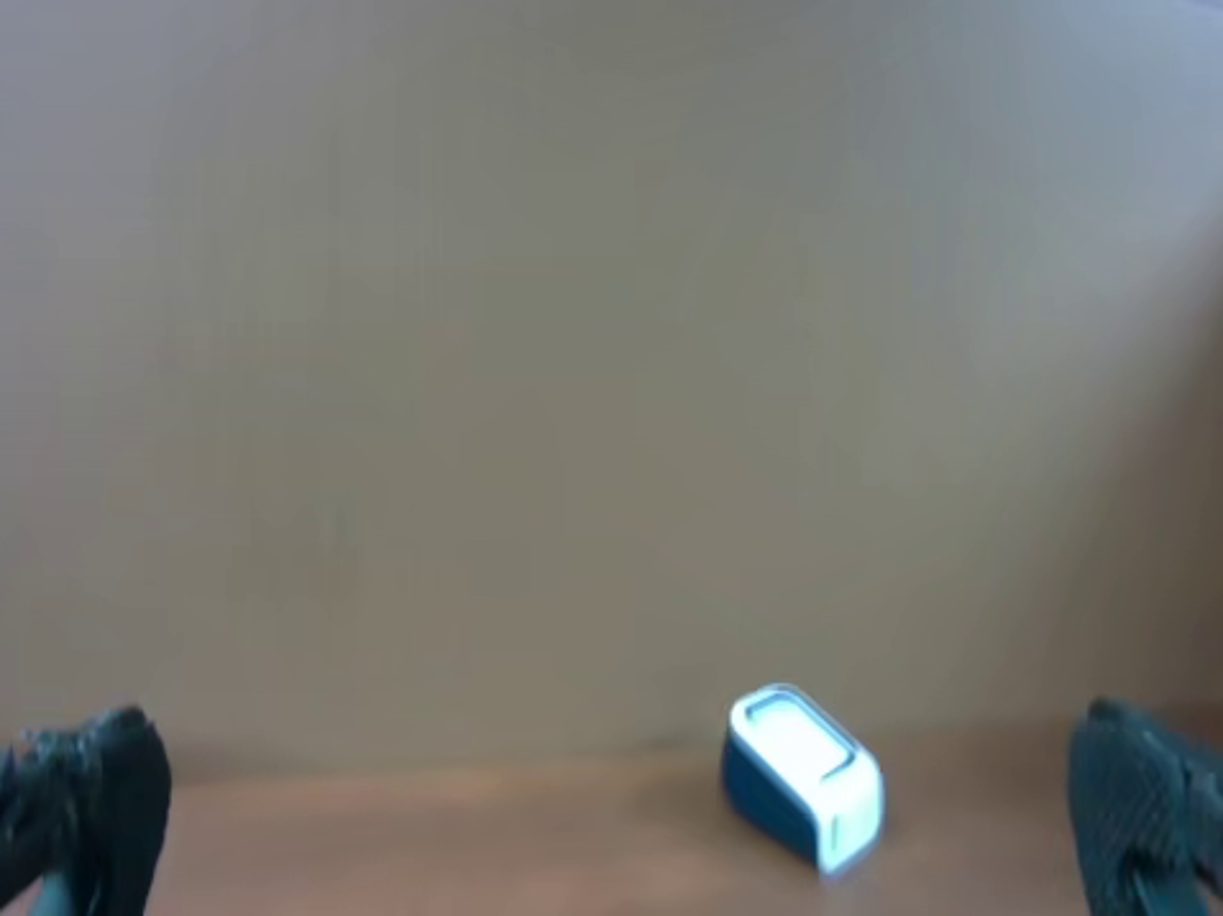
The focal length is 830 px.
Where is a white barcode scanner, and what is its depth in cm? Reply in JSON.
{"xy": [802, 776], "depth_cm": 63.6}
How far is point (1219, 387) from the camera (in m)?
0.831
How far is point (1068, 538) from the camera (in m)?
0.827
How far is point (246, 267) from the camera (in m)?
0.567
